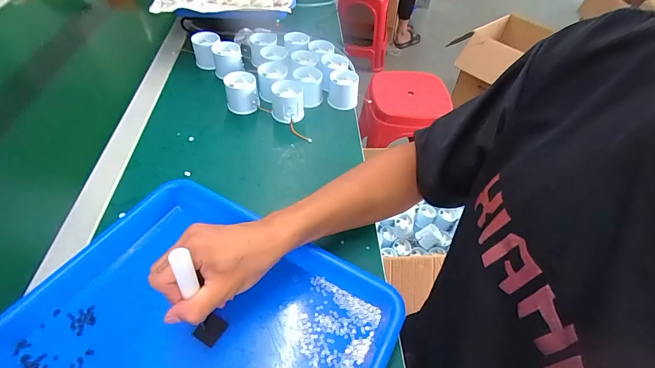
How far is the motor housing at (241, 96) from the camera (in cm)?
57.8
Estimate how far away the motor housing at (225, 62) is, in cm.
65.2
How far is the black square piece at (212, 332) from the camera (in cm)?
33.6
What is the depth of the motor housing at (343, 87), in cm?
61.2
